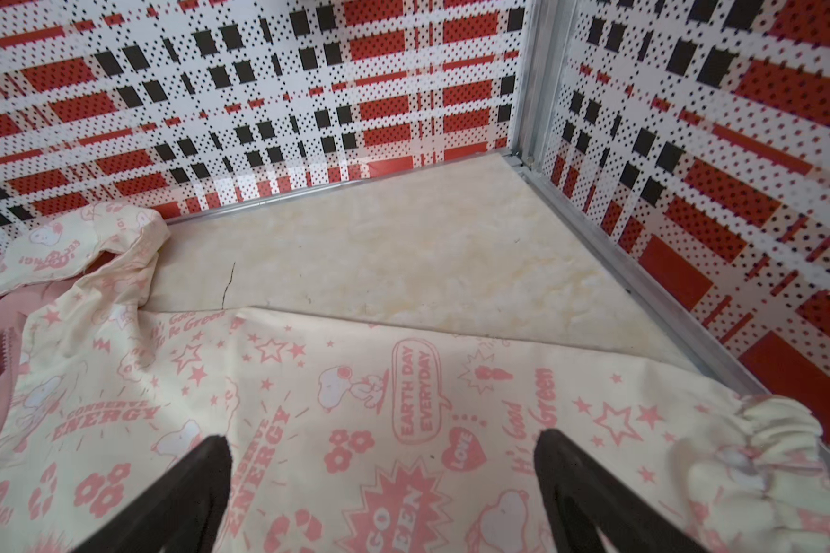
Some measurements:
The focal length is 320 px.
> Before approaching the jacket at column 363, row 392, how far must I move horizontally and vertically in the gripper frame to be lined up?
1.3 centimeters to the left and 8.8 centimeters down
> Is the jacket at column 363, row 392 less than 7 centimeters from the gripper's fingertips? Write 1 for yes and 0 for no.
0
